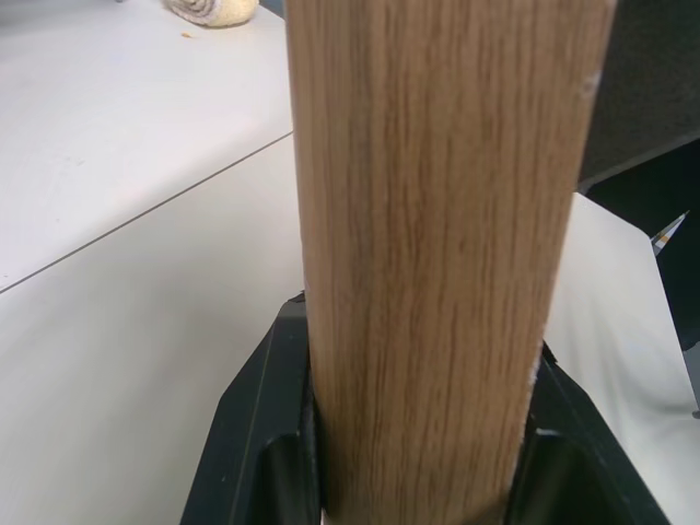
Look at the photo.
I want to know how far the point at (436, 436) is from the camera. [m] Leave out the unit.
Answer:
0.058
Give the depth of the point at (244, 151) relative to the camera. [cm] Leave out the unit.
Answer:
37.3
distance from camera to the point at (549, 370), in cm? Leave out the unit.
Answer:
6.9
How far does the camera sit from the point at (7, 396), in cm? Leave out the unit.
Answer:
18.3
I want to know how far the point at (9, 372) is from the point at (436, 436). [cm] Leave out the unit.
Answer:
21.1
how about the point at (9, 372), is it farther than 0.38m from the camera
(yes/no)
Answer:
no
